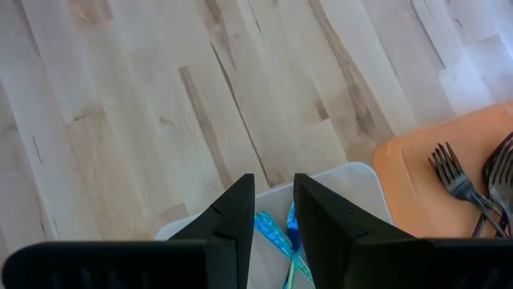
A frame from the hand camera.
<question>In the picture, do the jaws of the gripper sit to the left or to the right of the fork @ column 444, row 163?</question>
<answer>left</answer>
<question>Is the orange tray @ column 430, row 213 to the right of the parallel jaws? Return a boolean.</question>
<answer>True</answer>
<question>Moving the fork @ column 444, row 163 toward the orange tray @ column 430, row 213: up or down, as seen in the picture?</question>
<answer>down</answer>
